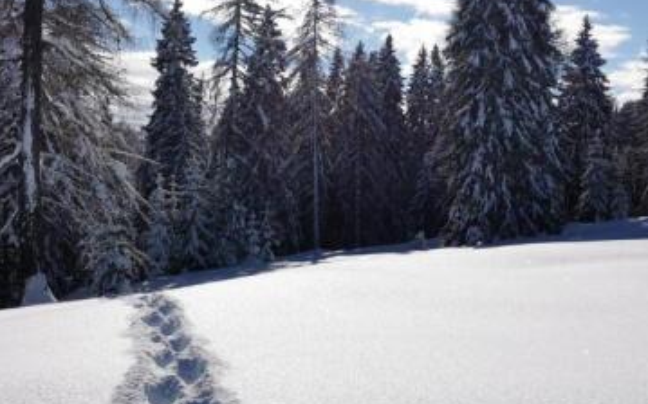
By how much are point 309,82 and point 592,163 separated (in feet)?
58.5

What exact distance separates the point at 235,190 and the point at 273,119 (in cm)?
441

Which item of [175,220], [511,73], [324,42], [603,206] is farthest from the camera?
[603,206]

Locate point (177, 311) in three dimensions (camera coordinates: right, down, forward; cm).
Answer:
(-150, 111, 636)

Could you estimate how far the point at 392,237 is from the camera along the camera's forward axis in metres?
43.4

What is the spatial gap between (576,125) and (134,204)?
115 ft

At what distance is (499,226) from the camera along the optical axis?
2195cm

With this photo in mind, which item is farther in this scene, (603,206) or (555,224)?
(603,206)

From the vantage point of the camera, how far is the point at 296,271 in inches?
399

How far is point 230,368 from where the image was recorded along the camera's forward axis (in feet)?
13.5

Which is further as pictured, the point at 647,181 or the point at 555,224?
the point at 647,181

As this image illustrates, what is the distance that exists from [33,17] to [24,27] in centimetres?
26

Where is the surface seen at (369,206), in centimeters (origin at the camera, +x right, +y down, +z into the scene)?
(278, 23, 4075)

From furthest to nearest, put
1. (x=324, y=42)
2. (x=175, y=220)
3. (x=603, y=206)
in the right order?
(x=603, y=206)
(x=324, y=42)
(x=175, y=220)

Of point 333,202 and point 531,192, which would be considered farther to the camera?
point 333,202

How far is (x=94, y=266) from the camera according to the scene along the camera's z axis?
23172mm

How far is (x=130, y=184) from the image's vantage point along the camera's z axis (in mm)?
12062

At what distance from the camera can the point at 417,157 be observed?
151 ft

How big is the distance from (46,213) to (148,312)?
8748mm

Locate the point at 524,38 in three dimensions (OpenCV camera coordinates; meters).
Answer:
(6.73, -5.58, 21.92)

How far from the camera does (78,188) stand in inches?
493

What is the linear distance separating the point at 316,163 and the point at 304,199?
22.8 ft

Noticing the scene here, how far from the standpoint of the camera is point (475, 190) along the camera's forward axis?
21845 millimetres
